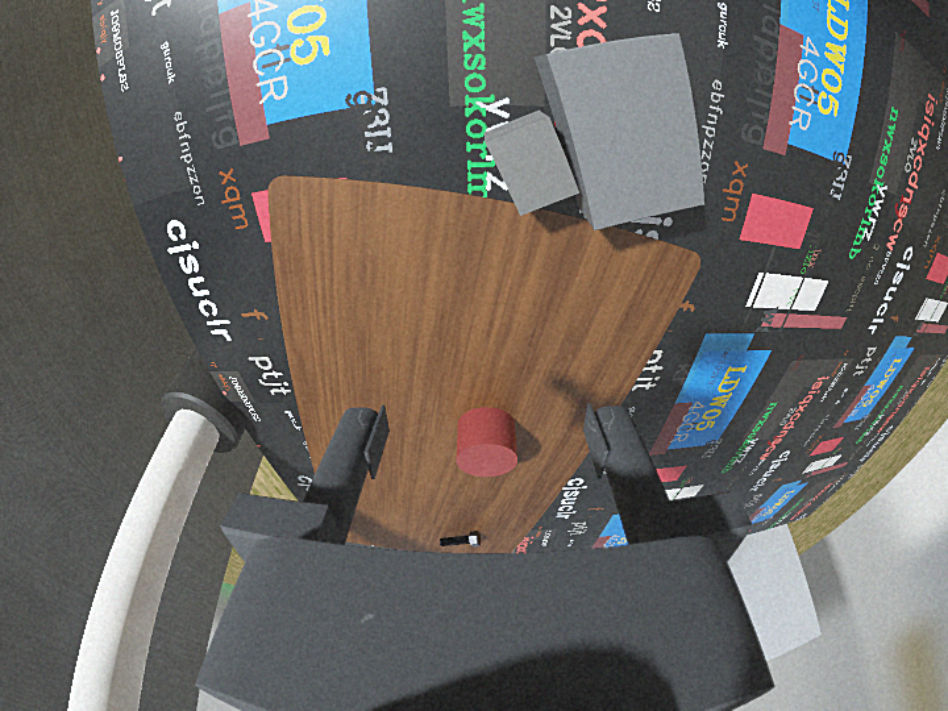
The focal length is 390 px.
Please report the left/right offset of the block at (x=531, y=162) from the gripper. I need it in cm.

1.9 to the right

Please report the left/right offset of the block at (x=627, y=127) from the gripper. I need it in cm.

5.8 to the right

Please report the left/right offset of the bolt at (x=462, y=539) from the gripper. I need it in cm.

2.3 to the left

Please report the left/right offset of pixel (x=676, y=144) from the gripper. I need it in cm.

8.2 to the right

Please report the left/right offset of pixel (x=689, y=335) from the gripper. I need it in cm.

15.0 to the right

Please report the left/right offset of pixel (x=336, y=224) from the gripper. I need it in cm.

8.4 to the left

